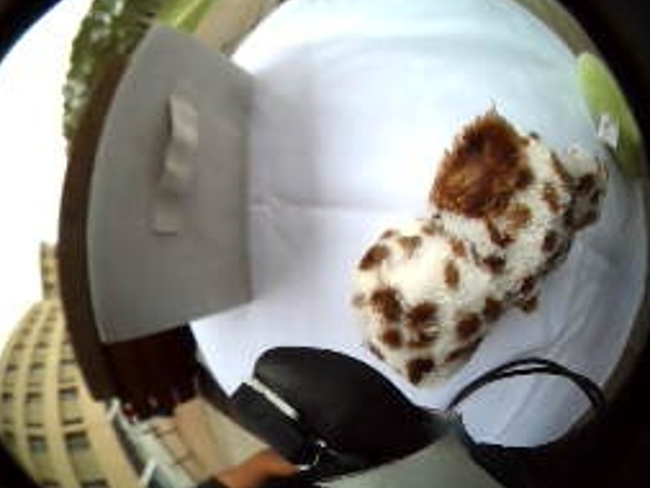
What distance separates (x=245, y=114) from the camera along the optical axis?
8.18 inches

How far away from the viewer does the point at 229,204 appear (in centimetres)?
19.5

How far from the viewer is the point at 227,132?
0.182 metres

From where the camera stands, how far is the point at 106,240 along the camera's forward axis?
7.9cm

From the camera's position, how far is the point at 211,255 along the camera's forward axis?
174 millimetres

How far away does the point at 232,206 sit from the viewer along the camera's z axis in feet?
0.650
